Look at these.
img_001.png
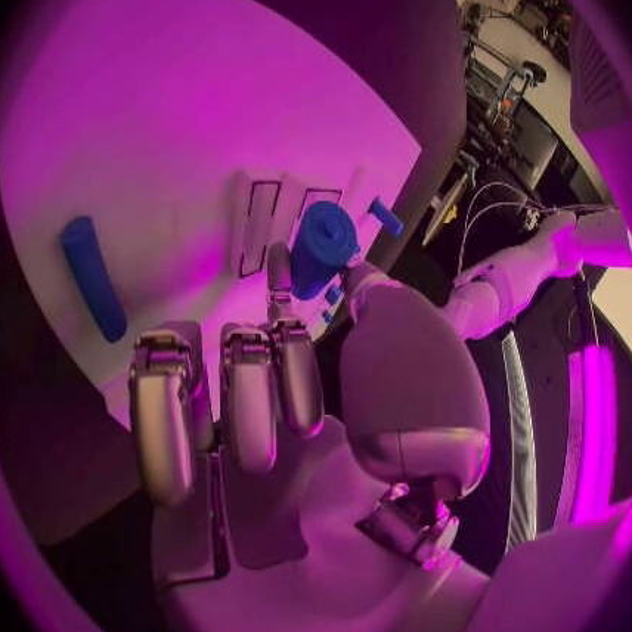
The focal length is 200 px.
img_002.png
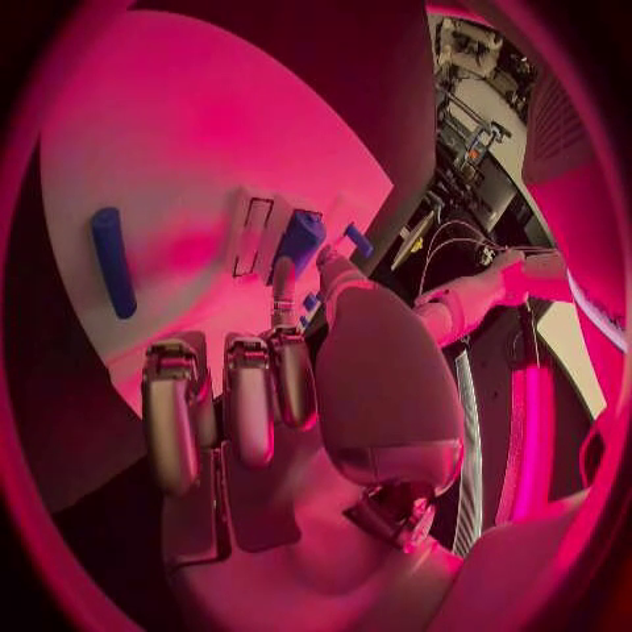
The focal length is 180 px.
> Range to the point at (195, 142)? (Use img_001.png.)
0.064m
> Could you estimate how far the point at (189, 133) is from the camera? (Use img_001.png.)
0.059m
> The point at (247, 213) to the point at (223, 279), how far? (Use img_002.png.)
0.059m
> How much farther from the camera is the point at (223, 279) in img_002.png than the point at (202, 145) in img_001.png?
0.073m
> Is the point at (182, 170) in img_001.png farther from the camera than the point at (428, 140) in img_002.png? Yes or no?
no
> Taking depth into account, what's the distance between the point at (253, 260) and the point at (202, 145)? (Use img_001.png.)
0.068m
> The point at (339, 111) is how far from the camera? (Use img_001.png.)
0.105m
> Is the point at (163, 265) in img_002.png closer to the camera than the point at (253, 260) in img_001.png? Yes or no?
yes
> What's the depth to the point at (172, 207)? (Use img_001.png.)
0.074m
